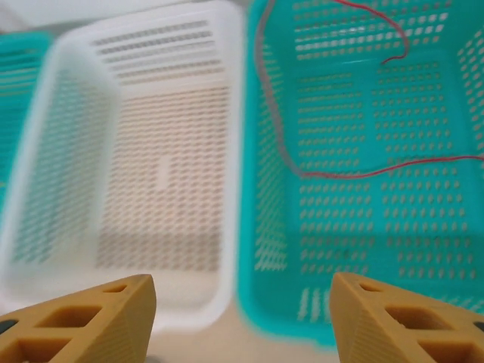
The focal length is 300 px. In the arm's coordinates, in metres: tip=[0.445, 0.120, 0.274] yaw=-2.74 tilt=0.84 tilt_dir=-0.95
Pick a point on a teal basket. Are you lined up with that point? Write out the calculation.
Teal basket: pixel (405, 227)
Where the gripper would land, going straight down: (296, 288)
Offset right in the picture ≈ 0.117 m
Offset up in the picture ≈ 0.062 m
Picture right, in the arm's axes = (cos(yaw), sin(yaw)) = (cos(-2.74), sin(-2.74)) = (-0.920, -0.391)
Picture up, in the arm's axes = (-sin(yaw), cos(yaw)) = (0.391, -0.920)
Move = offset right × picture right + offset up × picture up = 0.117 × (-0.920, -0.391) + 0.062 × (0.391, -0.920) = (-0.083, -0.103) m
Goal = tip + move = (0.445, 0.120) + (-0.083, -0.103) = (0.362, 0.017) m
Length of the move = √((-0.083)² + (-0.103)²) = 0.132 m
Lined up (within 0.02 m)? 0.132 ≥ 0.02, so no
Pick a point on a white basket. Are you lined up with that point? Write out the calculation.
White basket: pixel (125, 190)
Where the gripper would land, going straight down: (296, 288)
Offset right in the picture ≈ -0.231 m
Offset up in the picture ≈ 0.127 m
Picture right, in the arm's axes = (cos(yaw), sin(yaw)) = (cos(-2.74), sin(-2.74)) = (-0.920, -0.391)
Picture up, in the arm's axes = (-sin(yaw), cos(yaw)) = (0.391, -0.920)
Move = offset right × picture right + offset up × picture up = -0.231 × (-0.920, -0.391) + 0.127 × (0.391, -0.920) = (0.262, -0.027) m
Goal = tip + move = (0.445, 0.120) + (0.262, -0.027) = (0.707, 0.093) m
Length of the move = √(0.262² + (-0.027)²) = 0.263 m
Lined up (within 0.02 m)? 0.263 ≥ 0.02, so no
